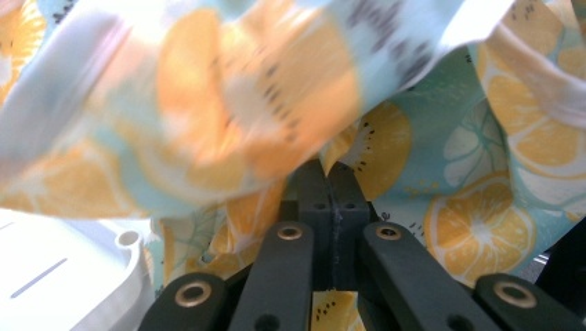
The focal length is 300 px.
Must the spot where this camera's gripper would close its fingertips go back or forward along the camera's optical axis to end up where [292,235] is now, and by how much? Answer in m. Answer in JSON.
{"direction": "back", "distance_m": 0.040}

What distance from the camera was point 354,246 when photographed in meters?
0.081

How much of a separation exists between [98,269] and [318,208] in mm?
213

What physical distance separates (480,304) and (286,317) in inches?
1.36

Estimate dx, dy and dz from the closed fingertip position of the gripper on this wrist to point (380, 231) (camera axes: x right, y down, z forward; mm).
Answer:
(12, 9, -40)

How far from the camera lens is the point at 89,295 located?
0.204 m

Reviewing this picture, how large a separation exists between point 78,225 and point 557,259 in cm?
53.4

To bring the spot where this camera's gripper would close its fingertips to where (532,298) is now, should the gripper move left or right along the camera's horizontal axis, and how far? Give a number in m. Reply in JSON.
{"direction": "right", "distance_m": 0.033}

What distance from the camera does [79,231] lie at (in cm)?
23.7

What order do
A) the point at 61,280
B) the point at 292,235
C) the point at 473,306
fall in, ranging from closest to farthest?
the point at 473,306
the point at 292,235
the point at 61,280

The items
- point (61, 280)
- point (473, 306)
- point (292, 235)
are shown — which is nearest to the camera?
point (473, 306)

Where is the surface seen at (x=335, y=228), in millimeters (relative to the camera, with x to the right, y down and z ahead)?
(11, 17, 83)

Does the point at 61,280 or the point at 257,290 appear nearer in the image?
the point at 257,290

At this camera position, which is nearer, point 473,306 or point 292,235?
point 473,306

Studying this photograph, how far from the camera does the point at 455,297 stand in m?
0.050

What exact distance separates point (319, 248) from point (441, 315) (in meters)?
0.039

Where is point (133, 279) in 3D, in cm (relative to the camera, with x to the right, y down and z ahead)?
(-10.1, 7.2, 18.8)

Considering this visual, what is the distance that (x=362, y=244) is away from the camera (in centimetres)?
7.1

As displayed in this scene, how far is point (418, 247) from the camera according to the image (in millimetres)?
66

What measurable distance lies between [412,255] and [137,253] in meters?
0.185

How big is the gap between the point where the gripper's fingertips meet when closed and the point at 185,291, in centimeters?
6.6

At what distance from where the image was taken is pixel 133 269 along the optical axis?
0.185m

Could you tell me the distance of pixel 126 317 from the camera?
0.641ft

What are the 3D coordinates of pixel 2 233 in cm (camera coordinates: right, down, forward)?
(-22.5, 5.3, 23.1)

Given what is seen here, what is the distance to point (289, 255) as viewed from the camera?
0.064 m

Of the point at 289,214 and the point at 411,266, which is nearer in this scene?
the point at 411,266

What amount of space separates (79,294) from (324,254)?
8.19 inches
